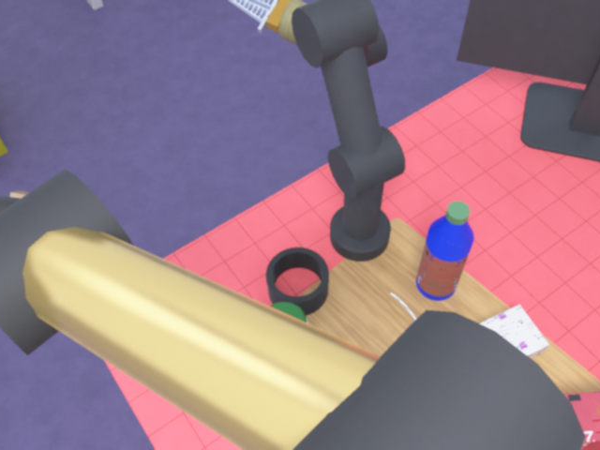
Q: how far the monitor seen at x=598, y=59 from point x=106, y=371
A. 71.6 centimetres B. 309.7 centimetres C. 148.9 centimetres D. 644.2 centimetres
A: C
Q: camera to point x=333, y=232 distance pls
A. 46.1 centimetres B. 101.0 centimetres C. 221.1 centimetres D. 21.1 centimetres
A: B
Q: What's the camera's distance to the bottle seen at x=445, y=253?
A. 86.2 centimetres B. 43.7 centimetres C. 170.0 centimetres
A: A
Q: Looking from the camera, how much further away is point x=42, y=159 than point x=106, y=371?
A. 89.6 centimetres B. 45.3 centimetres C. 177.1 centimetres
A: B
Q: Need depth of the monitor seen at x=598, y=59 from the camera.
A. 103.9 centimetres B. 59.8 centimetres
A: A
